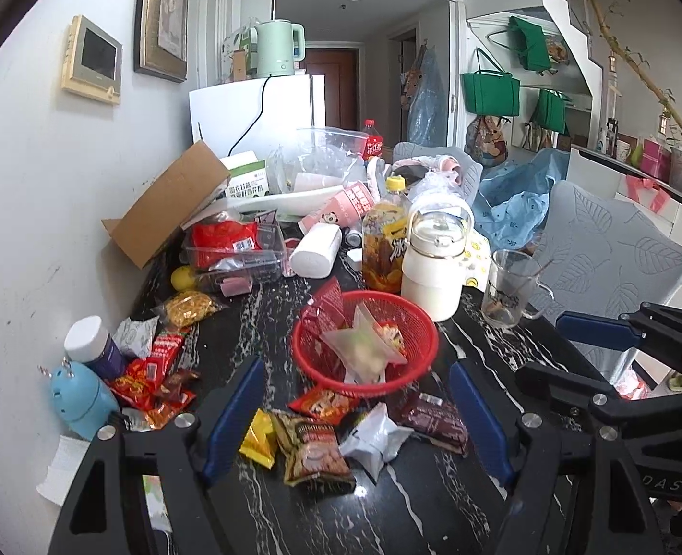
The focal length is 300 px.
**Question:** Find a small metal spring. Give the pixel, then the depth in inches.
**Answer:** I don't see any small metal spring in this image.

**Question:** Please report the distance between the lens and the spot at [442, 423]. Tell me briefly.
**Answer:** From the lens, the spot at [442, 423] is about 10.9 inches away.

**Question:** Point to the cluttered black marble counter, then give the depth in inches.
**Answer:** [434, 500], 8.7 inches

